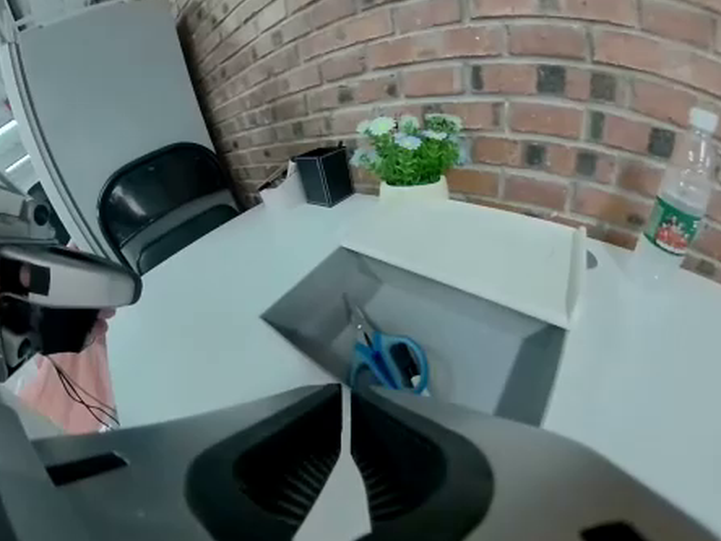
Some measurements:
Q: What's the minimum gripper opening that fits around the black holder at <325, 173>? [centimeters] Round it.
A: 11 cm
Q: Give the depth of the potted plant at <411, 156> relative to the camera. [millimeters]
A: 336 mm
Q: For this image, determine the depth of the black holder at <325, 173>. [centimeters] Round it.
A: 50 cm
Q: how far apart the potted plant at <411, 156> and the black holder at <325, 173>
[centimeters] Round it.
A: 22 cm
